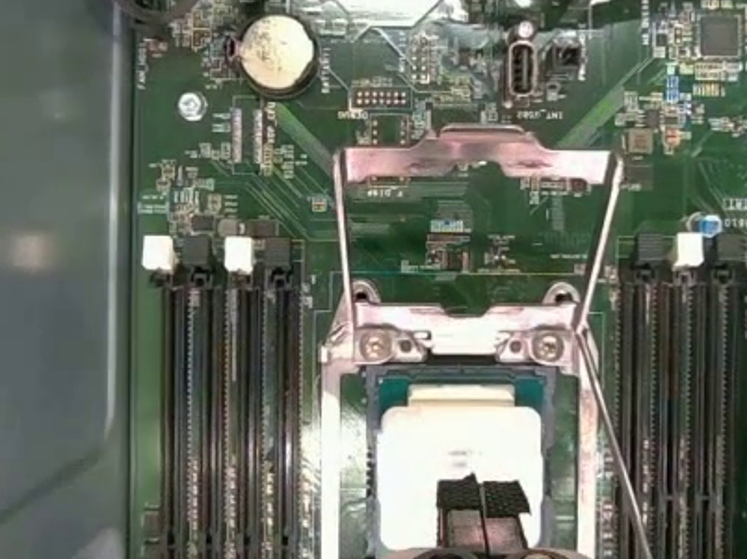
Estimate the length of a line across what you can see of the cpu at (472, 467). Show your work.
Actual span ~ 4.5 cm
Edge pixels: (376, 467), (543, 467)
Span in the image = 543 - 376 = 167 px
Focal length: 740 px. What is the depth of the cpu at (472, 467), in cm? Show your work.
Depth = focal length * actual span / span in the image = 740 * 4.5 / 167 = 19.9 cm
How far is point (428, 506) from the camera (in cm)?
19.1
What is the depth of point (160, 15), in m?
0.188
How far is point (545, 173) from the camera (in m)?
0.159
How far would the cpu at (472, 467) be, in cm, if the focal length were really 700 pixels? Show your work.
Depth = focal length * actual span / span in the image = 700 * 4.5 / 167 = 18.9 cm
